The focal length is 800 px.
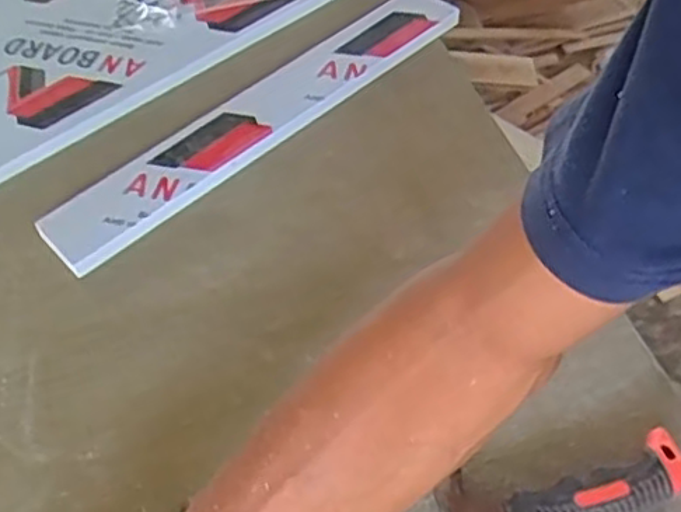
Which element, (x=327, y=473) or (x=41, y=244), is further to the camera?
(x=41, y=244)

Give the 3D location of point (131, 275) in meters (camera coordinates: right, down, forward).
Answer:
(-0.183, 0.017, 0.686)

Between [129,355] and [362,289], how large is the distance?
196 millimetres

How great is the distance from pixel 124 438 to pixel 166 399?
4.3 cm

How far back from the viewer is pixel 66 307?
0.667 meters

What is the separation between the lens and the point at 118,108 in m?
0.802

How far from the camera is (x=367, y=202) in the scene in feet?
2.384

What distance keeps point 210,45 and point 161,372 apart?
14.99 inches

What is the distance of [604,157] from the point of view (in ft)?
0.966

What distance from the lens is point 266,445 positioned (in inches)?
15.69

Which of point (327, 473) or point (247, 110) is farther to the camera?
point (247, 110)

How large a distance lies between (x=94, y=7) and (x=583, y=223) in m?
0.740

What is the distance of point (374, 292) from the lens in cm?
65.5

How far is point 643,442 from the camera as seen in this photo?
56.4 centimetres

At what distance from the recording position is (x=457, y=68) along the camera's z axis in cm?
82.6

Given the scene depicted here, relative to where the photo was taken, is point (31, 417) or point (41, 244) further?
point (41, 244)

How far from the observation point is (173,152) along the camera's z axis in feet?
2.463

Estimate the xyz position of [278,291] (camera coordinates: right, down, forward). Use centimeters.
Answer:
(-5.2, 2.9, 65.8)

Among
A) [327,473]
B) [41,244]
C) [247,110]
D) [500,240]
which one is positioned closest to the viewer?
[500,240]

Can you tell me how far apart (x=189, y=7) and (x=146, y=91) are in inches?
5.08

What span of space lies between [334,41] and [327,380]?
1.691 ft

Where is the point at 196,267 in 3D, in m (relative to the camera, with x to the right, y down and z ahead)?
(-0.124, 0.010, 0.684)

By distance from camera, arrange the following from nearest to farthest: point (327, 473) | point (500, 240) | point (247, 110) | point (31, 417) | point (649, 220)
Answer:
1. point (649, 220)
2. point (500, 240)
3. point (327, 473)
4. point (31, 417)
5. point (247, 110)
